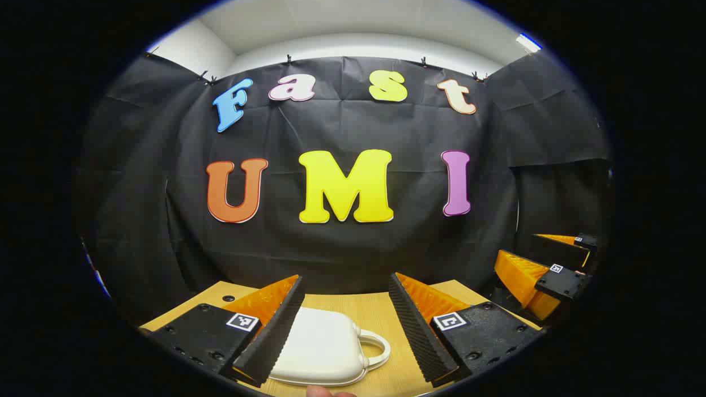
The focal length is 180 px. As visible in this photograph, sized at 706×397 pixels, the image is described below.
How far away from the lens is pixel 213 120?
2.041 ft

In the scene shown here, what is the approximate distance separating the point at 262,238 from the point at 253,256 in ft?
0.344

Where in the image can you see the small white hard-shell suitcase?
(321, 348)

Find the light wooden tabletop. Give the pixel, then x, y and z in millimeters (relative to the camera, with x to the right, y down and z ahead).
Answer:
(381, 317), at (91, 433, 455)

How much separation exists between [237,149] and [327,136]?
0.393 m

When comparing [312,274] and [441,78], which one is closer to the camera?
[312,274]

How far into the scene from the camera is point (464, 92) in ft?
2.275

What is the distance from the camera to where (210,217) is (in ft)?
1.966

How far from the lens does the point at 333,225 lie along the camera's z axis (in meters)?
0.633

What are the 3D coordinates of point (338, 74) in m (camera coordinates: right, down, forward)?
(-0.067, -0.670, 0.663)

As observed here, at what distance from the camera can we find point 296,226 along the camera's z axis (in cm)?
62.6

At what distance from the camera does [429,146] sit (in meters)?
0.668

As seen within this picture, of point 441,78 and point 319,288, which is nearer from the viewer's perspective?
point 319,288

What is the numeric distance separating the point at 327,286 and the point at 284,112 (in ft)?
2.696

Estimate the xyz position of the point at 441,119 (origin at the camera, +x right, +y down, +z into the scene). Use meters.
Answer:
(0.403, -0.412, 0.680)

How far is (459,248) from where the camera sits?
0.655 meters

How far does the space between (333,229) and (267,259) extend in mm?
303

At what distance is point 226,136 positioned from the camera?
2.048 feet
